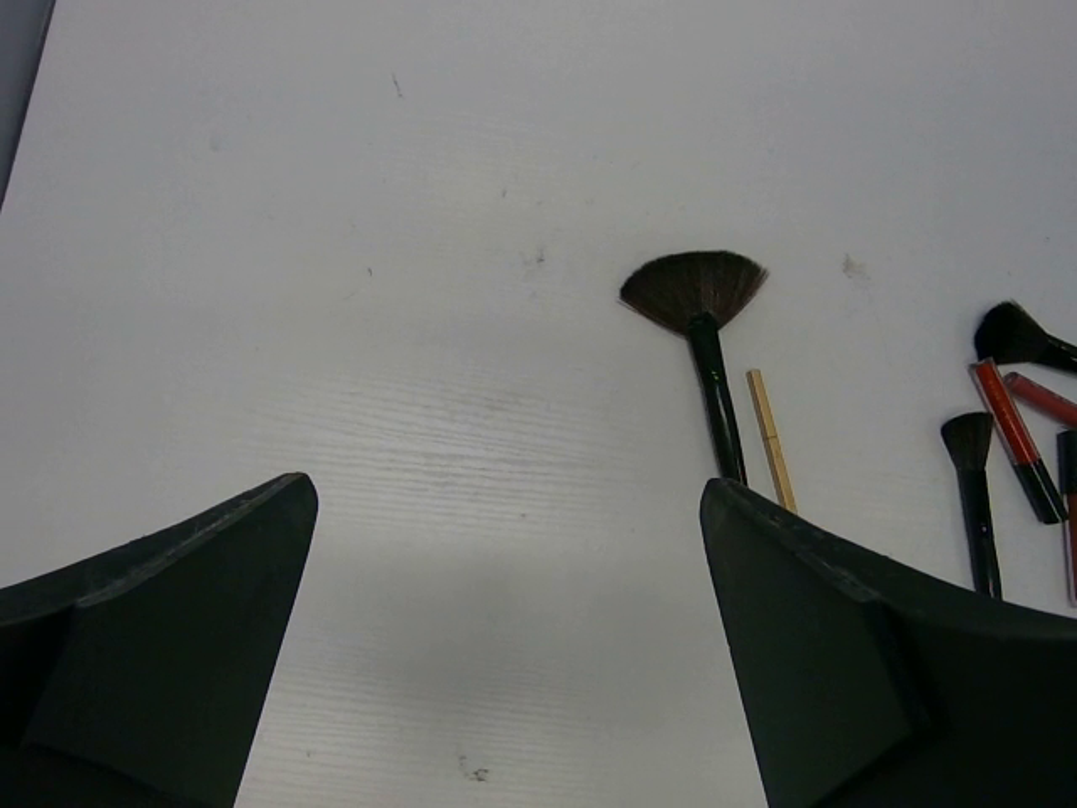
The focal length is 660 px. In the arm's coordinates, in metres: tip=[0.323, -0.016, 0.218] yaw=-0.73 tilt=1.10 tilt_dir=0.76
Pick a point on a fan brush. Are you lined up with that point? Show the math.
Fan brush: pixel (699, 303)
Spot straight below the gripper: (467, 525)
Offset right in the image ≈ 0.126 m
Offset up in the image ≈ 0.123 m
Image right, in the arm's axes = (cos(yaw), sin(yaw)) = (cos(-0.73), sin(-0.73)) = (0.745, -0.667)
Image up, in the arm's axes = (-sin(yaw), cos(yaw)) = (0.667, 0.745)
Move = offset right × image right + offset up × image up = 0.126 × (0.745, -0.667) + 0.123 × (0.667, 0.745) = (0.176, 0.008) m
Goal = tip + move = (0.323, -0.016) + (0.176, 0.008) = (0.499, -0.008) m
Distance to move = √(0.176² + 0.008²) = 0.176 m
Lined up (within 0.02 m)? 0.176 ≥ 0.02, so no
